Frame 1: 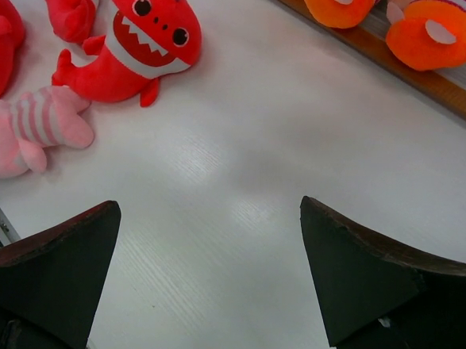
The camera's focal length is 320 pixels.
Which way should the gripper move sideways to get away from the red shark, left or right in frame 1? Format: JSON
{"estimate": "right"}

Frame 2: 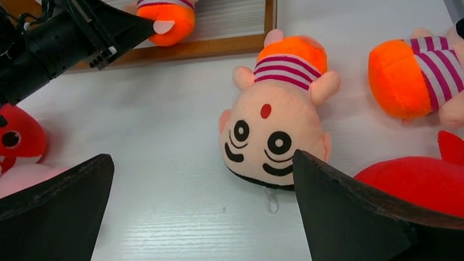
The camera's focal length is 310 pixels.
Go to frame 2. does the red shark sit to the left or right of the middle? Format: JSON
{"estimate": "right"}

